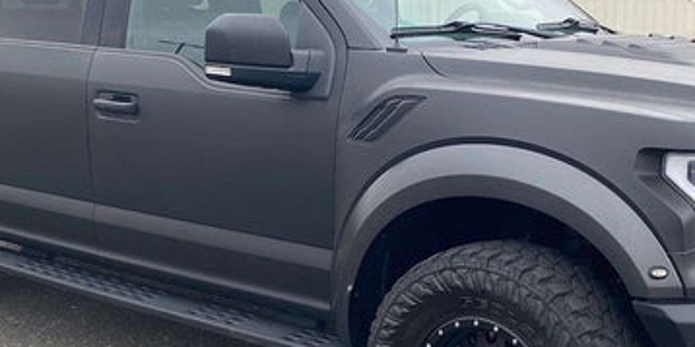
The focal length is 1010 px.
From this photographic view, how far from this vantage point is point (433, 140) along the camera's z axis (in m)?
3.13

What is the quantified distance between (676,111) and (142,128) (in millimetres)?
2019

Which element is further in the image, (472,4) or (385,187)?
(472,4)

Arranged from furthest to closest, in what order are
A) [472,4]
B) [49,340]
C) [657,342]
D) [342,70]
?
[49,340] > [472,4] > [342,70] > [657,342]

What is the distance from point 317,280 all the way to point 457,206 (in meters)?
0.58

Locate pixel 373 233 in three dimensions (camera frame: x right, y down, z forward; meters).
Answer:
(0.09, 0.19, 3.26)

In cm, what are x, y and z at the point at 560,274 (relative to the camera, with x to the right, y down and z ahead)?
(62, 30, 295)

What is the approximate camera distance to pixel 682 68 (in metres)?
3.09

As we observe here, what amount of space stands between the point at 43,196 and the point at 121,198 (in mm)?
500

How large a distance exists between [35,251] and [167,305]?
102 centimetres

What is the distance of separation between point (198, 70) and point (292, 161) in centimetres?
57

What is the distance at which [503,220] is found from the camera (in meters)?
3.32

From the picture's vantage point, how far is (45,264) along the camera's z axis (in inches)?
177

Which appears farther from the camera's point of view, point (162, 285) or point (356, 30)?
point (162, 285)

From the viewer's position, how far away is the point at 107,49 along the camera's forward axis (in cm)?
405

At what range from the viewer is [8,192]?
4476 millimetres

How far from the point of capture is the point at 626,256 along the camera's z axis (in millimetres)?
2731

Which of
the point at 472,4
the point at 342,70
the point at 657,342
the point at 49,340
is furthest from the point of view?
the point at 49,340

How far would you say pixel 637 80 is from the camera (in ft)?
9.58

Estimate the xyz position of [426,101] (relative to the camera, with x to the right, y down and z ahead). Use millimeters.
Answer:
(247, -225, 3158)

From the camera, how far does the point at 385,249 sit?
340 cm

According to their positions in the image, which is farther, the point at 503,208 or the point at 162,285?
the point at 162,285

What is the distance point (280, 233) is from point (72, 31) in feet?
4.51
